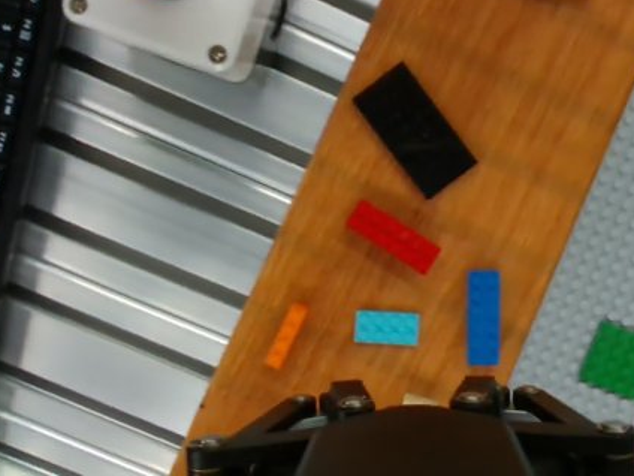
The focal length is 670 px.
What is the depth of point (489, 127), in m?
0.342
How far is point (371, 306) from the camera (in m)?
0.346
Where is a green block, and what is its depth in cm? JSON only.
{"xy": [615, 370], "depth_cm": 35.0}
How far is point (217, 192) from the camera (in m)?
0.341
